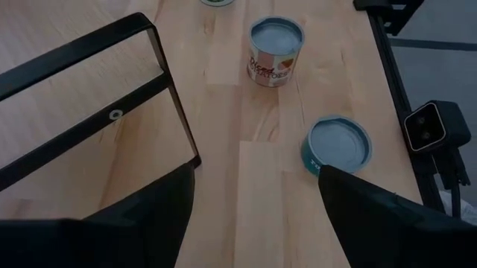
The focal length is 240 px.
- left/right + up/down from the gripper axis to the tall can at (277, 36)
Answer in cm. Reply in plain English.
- Aligning the claw with the tall can at (277, 36) in gripper coordinates takes 3.3 centimeters to the right and 7.0 centimeters up.
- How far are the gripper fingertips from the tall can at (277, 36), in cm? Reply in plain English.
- About 22.3 centimeters.
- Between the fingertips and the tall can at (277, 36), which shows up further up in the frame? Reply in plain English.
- In the frame, the tall can at (277, 36) appears further up.
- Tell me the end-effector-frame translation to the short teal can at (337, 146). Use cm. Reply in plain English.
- In the gripper's own frame, the offset from the fingertips to the short teal can at (337, 146) is 8.9 centimeters to the right, 3.8 centimeters down and 13.3 centimeters forward.
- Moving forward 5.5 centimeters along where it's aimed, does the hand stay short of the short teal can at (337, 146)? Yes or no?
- yes
